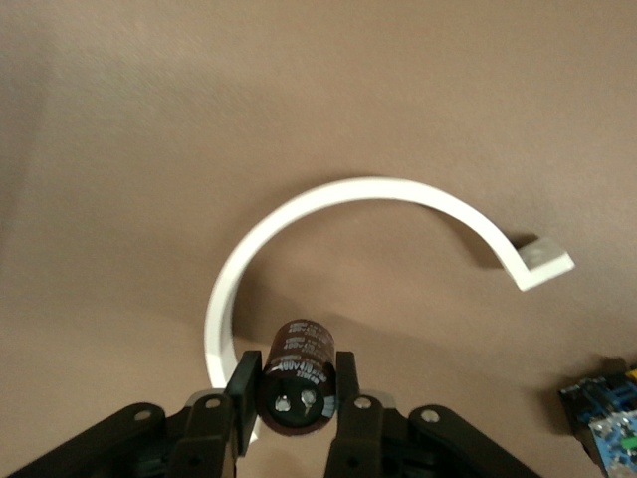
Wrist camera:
Report the depth value at the large white curved clip at (368, 194). Reply in plain English. The large white curved clip at (368, 194) has a depth from the camera of 16.9 cm.
Let me know the depth of the capacitor at (298, 370). Reply in plain English. From where the picture was taken, the capacitor at (298, 370) is about 14.1 cm away.
the depth at the point at (493, 259)? Reply in plain English. From where the picture was taken, the point at (493, 259) is about 19.3 cm away.
How far back is the point at (45, 346) relative to the point at (292, 36), as seen by the camera? Reply in plain English. The additional distance from the camera to the point at (45, 346), beyond the point at (292, 36), is 3.9 cm.
What's the length of the vector from the large white curved clip at (368, 194) to the capacitor at (298, 370)? Reply in plain English. The direct distance between the large white curved clip at (368, 194) and the capacitor at (298, 370) works out to 7.9 cm.
What's the length of the vector from the point at (608, 440) to the point at (168, 294)? Reply in plain English. Going straight from the point at (608, 440) to the point at (168, 294) covers 23.1 cm.
Compute the depth of the point at (168, 294) in camera coordinates. Reply in plain English. The distance from the camera to the point at (168, 294) is 20.3 cm.
So how far away from us is the point at (254, 147) in this picture? Reply in plain English. From where the picture was taken, the point at (254, 147) is about 18.5 cm away.
